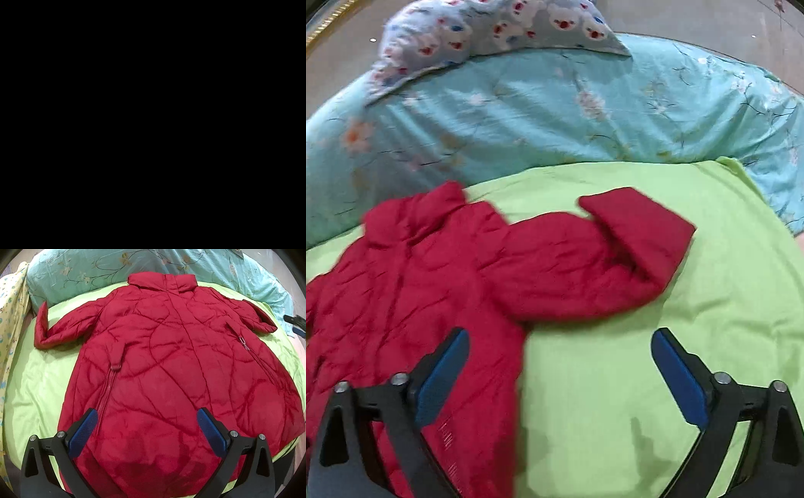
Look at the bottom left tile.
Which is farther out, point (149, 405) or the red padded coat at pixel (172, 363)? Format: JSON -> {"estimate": "red padded coat at pixel (172, 363)"}
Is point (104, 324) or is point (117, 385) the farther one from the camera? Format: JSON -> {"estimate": "point (104, 324)"}
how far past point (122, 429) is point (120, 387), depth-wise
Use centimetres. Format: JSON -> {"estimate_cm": 3.6}
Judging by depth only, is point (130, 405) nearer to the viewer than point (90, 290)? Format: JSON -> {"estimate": true}
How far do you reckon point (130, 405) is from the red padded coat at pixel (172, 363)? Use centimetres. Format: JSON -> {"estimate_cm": 9.7}
